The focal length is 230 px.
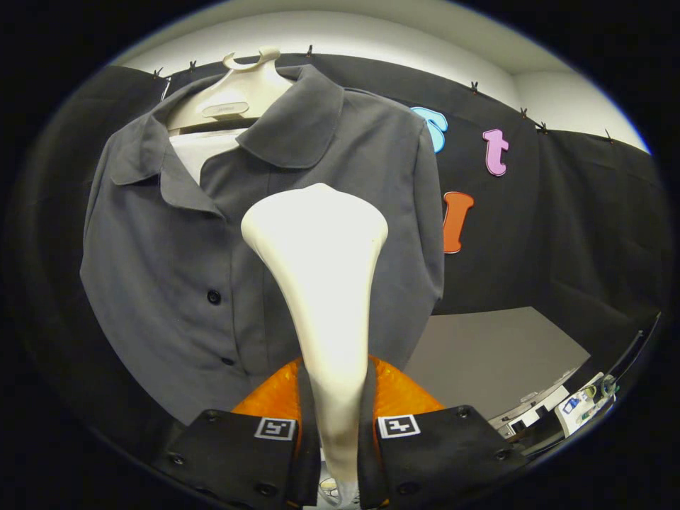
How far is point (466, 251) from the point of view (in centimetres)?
100.4

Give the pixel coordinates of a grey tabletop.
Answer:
(488, 355)

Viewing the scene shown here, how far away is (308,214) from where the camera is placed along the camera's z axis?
0.128 m

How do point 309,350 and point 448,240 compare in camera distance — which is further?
point 448,240

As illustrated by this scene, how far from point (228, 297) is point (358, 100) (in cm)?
26.7

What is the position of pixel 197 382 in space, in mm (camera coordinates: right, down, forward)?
(-186, 189, 205)

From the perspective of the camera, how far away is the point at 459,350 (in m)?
0.354

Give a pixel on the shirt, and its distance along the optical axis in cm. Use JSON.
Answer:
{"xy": [191, 283], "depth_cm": 18.9}

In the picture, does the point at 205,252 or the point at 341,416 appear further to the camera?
the point at 205,252

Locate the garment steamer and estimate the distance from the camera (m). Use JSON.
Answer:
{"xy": [319, 283], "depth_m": 0.117}

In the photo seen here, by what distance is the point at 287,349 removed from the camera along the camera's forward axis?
0.209 meters

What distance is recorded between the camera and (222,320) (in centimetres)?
19.4

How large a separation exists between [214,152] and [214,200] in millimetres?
56

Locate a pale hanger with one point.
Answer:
(233, 92)

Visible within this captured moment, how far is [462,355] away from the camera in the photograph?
339mm

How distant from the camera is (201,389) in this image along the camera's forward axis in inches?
8.12

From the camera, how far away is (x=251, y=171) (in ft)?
0.596

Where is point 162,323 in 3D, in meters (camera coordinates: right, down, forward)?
(-0.201, 0.087, 0.187)

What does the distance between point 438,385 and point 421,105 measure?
43.16 inches

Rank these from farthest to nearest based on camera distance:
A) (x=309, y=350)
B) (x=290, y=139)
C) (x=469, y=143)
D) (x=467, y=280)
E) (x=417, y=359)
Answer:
(x=467, y=280), (x=469, y=143), (x=417, y=359), (x=290, y=139), (x=309, y=350)

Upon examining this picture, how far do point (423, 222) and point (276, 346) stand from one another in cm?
20.6
